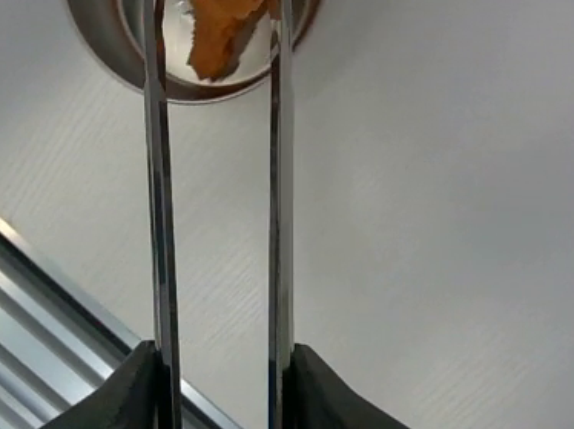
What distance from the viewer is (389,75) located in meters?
0.319

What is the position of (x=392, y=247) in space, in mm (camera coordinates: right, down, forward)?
(56, 19, 332)

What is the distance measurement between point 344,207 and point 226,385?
126mm

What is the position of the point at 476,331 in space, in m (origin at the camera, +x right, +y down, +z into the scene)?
(0.105, 0.066, 0.338)

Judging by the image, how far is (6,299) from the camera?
347 millimetres

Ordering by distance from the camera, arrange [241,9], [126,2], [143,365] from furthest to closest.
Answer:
1. [126,2]
2. [241,9]
3. [143,365]

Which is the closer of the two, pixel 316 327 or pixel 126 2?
pixel 126 2

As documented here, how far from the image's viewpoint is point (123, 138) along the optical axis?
0.329m

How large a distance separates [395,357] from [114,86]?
21.6 centimetres

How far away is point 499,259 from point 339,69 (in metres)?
0.131

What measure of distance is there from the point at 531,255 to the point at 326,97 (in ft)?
0.451

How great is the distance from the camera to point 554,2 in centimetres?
31.0

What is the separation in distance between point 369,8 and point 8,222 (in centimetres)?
23.0

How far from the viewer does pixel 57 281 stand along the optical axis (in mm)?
344

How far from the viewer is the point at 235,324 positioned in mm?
343

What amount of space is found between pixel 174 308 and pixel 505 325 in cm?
18.5

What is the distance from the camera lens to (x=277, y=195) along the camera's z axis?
0.328 m

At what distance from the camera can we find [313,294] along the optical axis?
1.110 feet

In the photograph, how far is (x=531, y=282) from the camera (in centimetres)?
33.2

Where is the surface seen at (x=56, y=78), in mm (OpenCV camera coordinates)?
(-125, -74, 325)

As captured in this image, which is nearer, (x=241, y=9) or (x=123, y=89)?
(x=241, y=9)

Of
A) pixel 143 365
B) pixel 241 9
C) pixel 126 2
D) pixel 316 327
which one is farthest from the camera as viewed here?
pixel 316 327
